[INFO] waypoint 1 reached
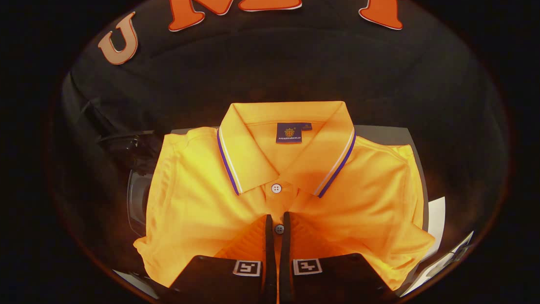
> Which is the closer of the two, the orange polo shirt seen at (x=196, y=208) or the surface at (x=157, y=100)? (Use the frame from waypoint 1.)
orange polo shirt seen at (x=196, y=208)
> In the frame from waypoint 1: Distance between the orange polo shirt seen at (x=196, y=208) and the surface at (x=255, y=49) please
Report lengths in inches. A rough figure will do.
19
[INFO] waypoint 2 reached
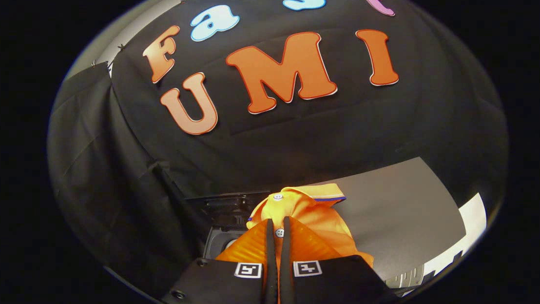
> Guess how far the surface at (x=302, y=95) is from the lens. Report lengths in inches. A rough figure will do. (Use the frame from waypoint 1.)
22
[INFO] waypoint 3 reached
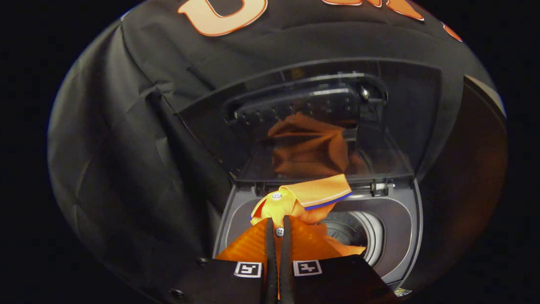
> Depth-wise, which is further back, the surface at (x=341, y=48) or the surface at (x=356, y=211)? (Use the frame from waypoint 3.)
surface at (x=341, y=48)
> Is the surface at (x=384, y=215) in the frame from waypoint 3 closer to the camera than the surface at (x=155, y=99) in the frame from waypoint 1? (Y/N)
Y
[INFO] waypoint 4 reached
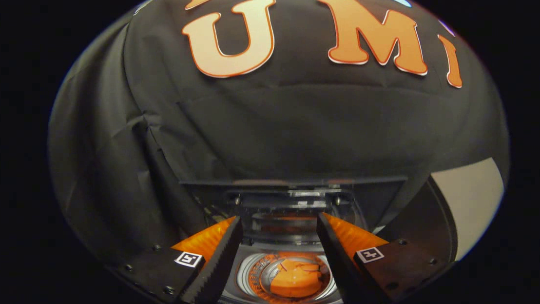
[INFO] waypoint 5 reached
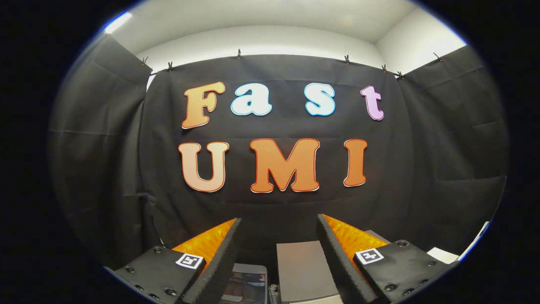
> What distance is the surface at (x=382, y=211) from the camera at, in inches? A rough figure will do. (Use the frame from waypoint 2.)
14
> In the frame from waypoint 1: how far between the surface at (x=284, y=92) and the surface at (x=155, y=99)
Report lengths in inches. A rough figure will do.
23
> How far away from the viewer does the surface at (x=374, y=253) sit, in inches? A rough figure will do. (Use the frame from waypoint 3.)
7
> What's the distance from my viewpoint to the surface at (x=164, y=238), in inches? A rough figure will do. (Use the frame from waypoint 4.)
21
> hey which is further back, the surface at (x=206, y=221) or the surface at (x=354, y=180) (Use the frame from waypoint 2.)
surface at (x=206, y=221)
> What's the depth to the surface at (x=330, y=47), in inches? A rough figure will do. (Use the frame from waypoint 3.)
13
